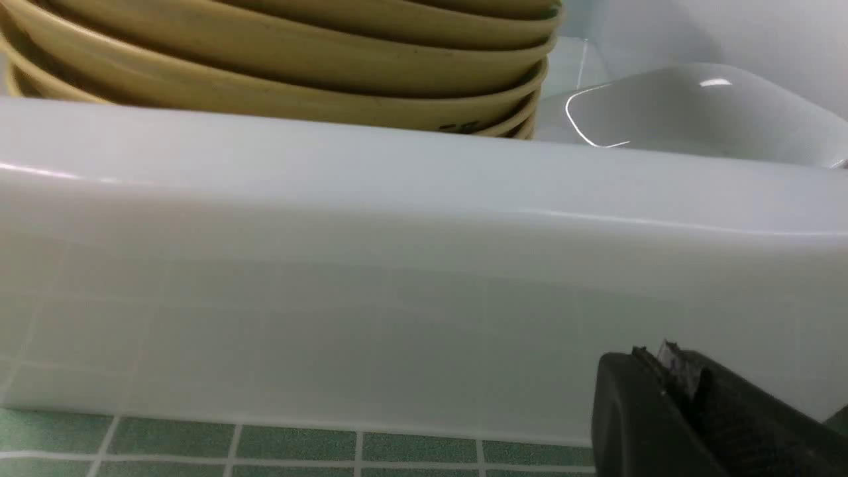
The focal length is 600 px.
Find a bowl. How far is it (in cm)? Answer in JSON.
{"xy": [228, 37], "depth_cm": 14.7}
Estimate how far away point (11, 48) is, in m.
0.169
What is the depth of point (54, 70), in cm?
16.9
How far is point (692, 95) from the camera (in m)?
0.280
